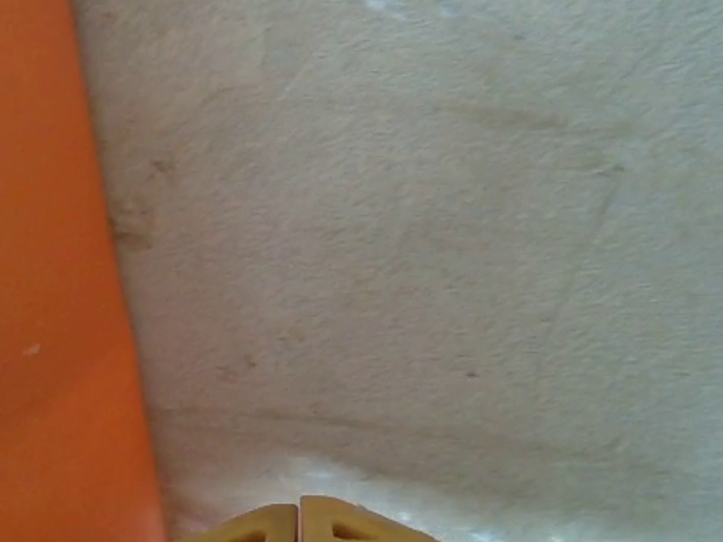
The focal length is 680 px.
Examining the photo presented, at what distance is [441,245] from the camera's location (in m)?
0.098

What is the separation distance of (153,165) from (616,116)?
0.214 ft

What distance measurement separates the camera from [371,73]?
0.309 ft

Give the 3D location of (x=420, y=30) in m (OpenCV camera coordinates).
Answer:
(0.008, -0.032, 0.092)

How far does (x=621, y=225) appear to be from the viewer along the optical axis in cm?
9.3

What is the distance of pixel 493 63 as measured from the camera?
0.299ft

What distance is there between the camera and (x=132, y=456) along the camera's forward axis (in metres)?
0.110

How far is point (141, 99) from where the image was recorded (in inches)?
3.96

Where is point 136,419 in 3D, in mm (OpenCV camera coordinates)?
(-38, 25, 111)

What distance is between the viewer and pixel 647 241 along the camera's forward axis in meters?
0.093

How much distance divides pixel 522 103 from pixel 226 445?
2.75 inches

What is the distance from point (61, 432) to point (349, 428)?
4.3cm

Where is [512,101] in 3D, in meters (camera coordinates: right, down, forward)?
(0.019, -0.022, 0.092)

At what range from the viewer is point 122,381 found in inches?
4.25

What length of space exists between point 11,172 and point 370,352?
0.186 feet

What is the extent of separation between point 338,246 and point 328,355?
17mm

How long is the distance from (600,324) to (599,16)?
4.0 cm

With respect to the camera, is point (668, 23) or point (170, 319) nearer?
point (668, 23)

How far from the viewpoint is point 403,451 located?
10.6 cm
